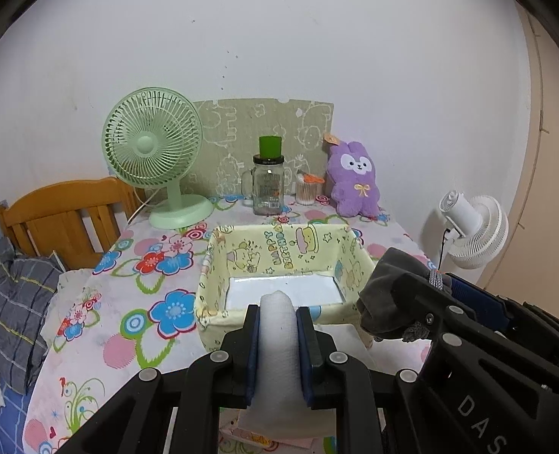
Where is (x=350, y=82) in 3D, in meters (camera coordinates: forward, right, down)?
(0.553, 0.199, -0.416)

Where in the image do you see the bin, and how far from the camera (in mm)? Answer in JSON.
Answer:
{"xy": [285, 252], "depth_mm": 338}

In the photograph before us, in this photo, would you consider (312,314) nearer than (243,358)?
No

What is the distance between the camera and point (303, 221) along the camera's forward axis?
1.815 ft

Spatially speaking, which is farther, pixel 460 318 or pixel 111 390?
pixel 111 390

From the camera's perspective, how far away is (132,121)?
34.3 cm

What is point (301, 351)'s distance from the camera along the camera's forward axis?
0.270 feet

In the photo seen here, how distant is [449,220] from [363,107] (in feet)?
1.51

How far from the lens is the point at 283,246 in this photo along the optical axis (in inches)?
13.16

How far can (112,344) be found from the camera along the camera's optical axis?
23.2 cm

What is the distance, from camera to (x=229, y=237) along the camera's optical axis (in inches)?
12.54

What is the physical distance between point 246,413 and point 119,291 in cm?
36.4

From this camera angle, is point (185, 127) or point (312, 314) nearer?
point (312, 314)

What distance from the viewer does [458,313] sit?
0.229ft

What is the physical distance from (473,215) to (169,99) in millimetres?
895

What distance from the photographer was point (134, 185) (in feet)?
1.40

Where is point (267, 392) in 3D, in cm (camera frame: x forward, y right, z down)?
(7.0, -0.4, 6.0)

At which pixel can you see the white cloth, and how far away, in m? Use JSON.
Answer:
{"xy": [278, 340], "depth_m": 0.090}

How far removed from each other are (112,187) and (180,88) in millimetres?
355
